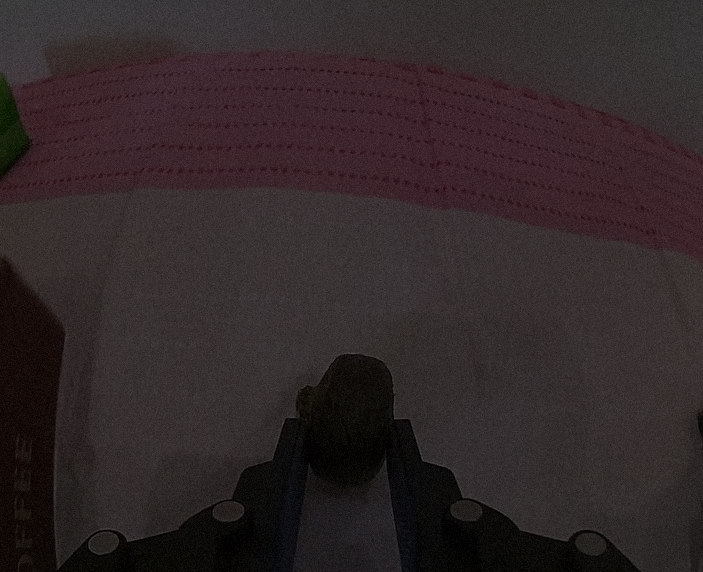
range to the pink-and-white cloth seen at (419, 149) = 223mm
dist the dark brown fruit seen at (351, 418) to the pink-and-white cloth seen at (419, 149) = 166mm
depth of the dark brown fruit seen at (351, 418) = 105mm
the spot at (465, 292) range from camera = 175mm
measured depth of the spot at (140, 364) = 141mm
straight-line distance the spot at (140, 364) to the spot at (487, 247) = 158mm
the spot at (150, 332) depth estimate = 149mm
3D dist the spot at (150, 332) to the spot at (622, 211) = 269mm
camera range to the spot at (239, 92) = 238mm
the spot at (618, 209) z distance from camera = 223mm
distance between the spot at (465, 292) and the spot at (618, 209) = 139mm
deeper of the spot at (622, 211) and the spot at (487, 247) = the spot at (622, 211)
